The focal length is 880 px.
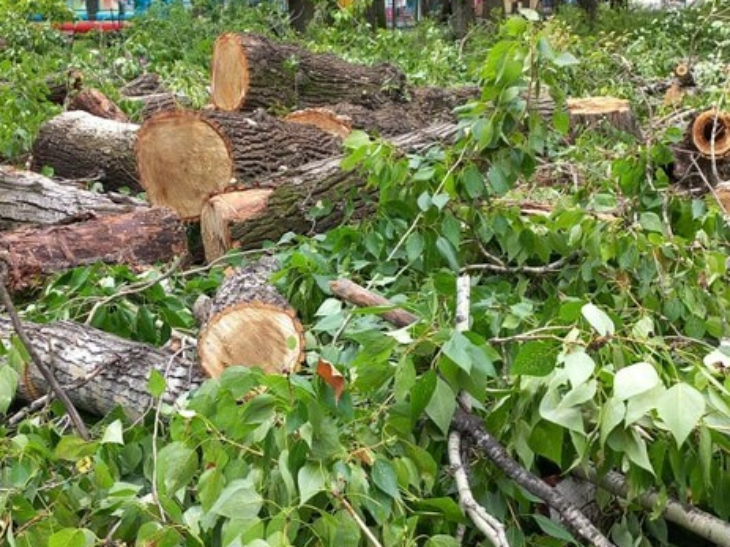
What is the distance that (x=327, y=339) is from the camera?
272cm

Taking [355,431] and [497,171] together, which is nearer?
[355,431]

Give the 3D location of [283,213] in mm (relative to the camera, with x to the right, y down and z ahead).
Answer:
(-392, -282, 4112)

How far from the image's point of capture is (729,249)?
12.3 feet

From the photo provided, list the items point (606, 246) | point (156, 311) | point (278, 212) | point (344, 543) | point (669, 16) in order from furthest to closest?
1. point (669, 16)
2. point (278, 212)
3. point (156, 311)
4. point (606, 246)
5. point (344, 543)

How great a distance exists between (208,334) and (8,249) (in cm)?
160

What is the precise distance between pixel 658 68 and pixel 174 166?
5.62 metres

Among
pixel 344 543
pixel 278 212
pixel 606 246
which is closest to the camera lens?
pixel 344 543

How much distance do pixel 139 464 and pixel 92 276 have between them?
4.97 ft

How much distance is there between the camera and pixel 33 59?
676 cm

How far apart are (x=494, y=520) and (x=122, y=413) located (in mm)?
916

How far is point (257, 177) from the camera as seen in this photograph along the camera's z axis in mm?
4679

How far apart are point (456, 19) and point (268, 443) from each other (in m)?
14.1

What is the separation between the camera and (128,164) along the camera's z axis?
5.29 meters

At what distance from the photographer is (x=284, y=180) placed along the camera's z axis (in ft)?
14.2

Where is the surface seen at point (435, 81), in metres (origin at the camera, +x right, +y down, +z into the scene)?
(0.69, -1.93, 8.90)

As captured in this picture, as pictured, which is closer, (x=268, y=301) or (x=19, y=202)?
(x=268, y=301)

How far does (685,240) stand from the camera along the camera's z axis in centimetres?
301

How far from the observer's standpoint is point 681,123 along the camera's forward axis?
17.3ft

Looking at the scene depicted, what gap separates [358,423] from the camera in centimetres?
189

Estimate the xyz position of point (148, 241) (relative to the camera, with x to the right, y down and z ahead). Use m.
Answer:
(-1.04, -0.15, 4.11)

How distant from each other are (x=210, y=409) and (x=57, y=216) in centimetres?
294

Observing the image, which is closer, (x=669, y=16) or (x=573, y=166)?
(x=573, y=166)
